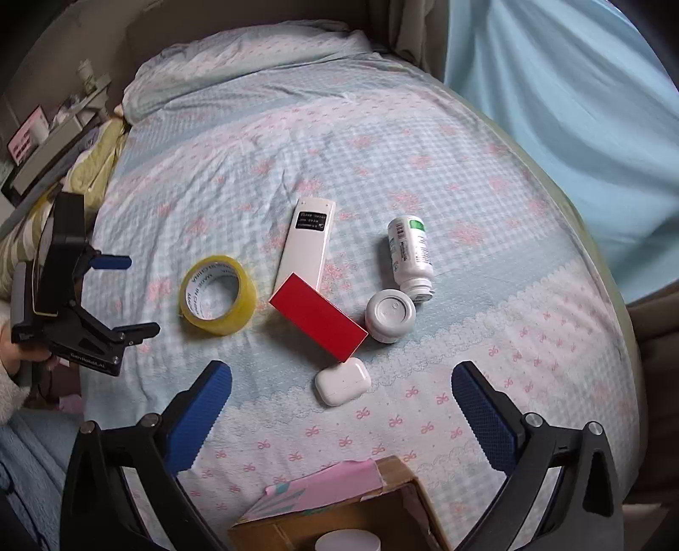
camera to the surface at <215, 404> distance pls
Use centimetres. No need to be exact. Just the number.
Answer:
10
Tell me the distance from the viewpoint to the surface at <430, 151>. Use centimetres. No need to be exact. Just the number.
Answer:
43
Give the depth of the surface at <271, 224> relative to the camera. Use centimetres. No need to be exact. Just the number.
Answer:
36
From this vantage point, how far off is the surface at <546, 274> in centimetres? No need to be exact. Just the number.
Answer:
32
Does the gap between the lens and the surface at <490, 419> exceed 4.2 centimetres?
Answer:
Yes.
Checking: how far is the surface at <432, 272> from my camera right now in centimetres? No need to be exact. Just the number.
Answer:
29
